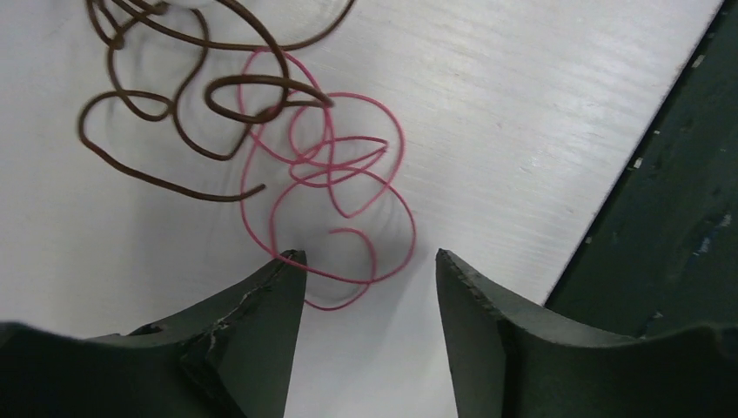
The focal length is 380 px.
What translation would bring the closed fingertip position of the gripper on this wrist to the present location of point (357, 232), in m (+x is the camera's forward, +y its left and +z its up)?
(0.004, 0.005, 0.010)

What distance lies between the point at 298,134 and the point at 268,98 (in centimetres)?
1.5

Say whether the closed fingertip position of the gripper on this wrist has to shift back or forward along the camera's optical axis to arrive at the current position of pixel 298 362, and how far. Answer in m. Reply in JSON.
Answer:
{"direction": "forward", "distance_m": 0.025}

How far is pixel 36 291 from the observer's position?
14.0 cm

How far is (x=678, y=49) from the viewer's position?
0.144 metres

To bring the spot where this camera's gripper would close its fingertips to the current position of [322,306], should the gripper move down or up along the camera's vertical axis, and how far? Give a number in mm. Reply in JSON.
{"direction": "down", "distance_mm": 23}

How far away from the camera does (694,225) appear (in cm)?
18.2

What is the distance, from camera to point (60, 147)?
123 mm

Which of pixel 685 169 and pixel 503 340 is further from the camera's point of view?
pixel 685 169

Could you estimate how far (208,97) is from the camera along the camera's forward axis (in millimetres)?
124

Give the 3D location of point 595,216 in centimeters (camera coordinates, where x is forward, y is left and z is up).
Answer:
(16.9, -10.0, -0.2)

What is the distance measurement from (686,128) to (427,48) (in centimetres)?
12.1

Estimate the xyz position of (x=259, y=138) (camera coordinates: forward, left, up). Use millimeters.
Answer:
(132, 40, 26)

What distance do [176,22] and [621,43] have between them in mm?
155

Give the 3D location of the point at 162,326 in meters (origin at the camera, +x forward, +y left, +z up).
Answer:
(0.073, 0.042, -0.022)

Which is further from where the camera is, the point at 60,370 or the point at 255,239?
the point at 255,239

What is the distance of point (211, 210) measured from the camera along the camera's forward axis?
13.9 centimetres

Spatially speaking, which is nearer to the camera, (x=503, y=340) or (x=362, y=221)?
(x=503, y=340)

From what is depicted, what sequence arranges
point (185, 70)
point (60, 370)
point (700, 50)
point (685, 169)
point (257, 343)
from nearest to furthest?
point (60, 370) < point (257, 343) < point (185, 70) < point (700, 50) < point (685, 169)

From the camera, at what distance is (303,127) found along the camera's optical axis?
13.3cm

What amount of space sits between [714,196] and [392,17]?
0.174m

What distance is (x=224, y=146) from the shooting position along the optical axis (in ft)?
0.430

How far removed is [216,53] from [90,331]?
0.122m

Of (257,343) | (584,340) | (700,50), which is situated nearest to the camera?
(584,340)

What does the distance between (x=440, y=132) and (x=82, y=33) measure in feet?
0.390

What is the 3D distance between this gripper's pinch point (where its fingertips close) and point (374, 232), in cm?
1.1

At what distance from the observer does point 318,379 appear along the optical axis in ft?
0.592
